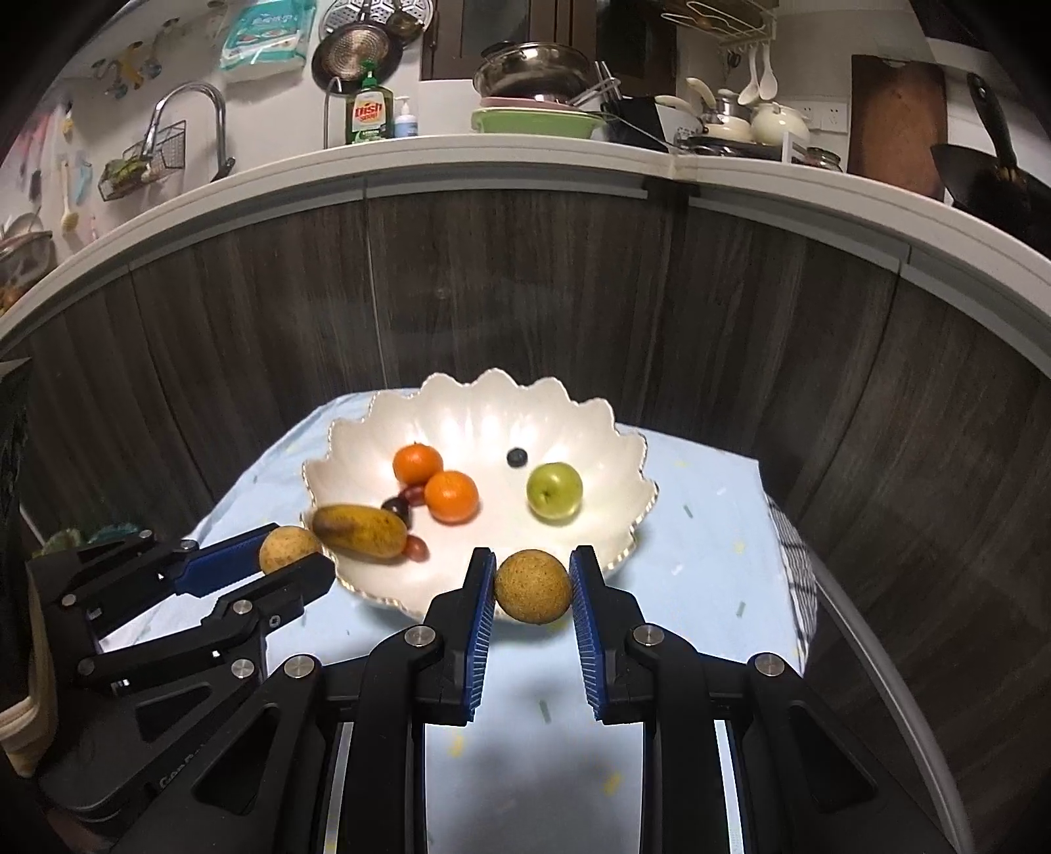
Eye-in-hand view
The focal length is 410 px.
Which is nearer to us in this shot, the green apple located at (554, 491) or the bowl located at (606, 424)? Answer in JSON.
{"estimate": "green apple"}
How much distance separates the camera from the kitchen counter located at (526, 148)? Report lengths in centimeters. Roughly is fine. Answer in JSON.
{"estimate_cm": 40}
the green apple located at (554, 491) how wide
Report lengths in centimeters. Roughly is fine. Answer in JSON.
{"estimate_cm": 5}
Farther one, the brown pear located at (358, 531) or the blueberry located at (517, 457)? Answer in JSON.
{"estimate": "blueberry"}
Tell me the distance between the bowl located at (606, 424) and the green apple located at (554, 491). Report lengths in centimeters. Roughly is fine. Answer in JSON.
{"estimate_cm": 9}
